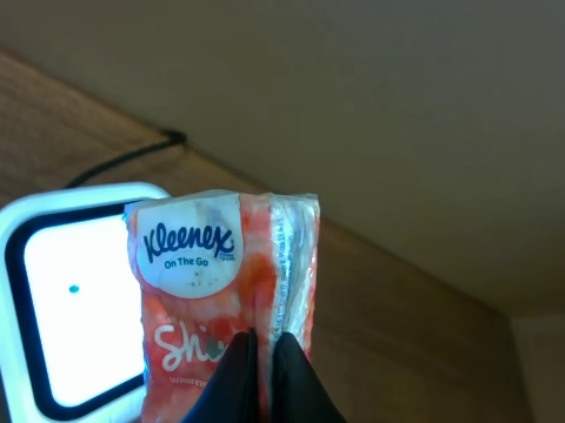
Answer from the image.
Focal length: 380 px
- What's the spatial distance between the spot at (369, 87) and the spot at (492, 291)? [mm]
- The vector from the spot at (369, 87) to the spot at (492, 291) has a length of 474 millimetres.
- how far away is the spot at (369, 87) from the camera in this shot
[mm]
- The photo places the spot at (369, 87) at a depth of 262 millimetres.
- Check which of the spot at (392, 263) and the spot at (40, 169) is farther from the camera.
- Between the spot at (392, 263) and the spot at (40, 169), the one lying at greater depth is the spot at (392, 263).
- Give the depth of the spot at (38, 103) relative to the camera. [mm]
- The photo places the spot at (38, 103) at a depth of 250 millimetres.
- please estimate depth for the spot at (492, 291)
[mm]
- Seen from the camera, the spot at (492, 291) lies at a depth of 597 millimetres.
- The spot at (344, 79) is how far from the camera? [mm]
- Along the camera's viewing axis, the spot at (344, 79) is 257 millimetres out.
